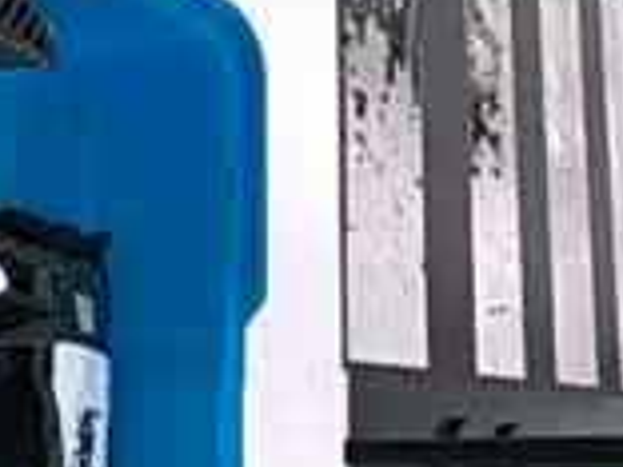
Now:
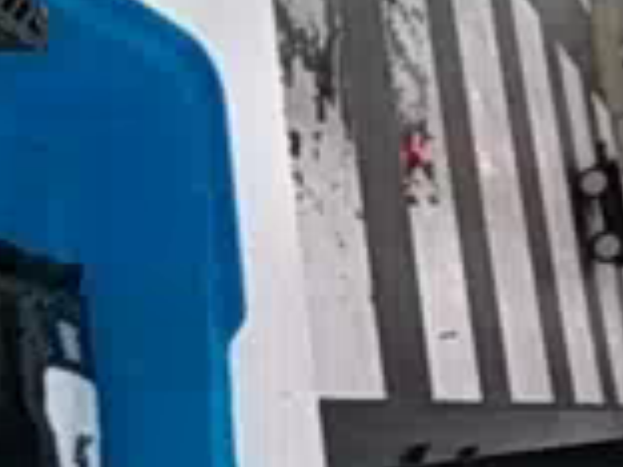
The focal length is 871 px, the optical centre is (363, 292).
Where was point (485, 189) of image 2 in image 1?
[550, 165]
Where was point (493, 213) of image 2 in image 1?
[556, 191]
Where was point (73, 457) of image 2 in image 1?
[78, 431]
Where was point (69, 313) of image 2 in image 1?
[88, 283]
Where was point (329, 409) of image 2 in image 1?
[366, 375]
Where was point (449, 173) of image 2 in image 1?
[515, 146]
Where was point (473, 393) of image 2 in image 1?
[516, 370]
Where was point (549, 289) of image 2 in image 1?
[606, 272]
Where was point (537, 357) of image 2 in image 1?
[586, 340]
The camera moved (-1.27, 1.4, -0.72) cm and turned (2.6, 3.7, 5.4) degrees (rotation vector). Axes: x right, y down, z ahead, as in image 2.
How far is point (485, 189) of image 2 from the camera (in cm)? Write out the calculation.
Match in image 1: (550, 165)
Lens distortion: small
Corrected for the turn = (550, 165) rotated by (-2.6, -3.7, -5.4) degrees = (480, 192)
Shift in x = 480 - 485 = -5 px, too small to triangulate
Depth ≈ 341.7 cm
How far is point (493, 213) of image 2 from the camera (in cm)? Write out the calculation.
Match in image 1: (556, 191)
Lens distortion: small
Corrected for the turn = (556, 191) rotated by (-2.6, -3.7, -5.4) degrees = (489, 217)
Shift in x = 489 - 493 = -4 px, too small to triangulate
Depth ≈ 345.7 cm
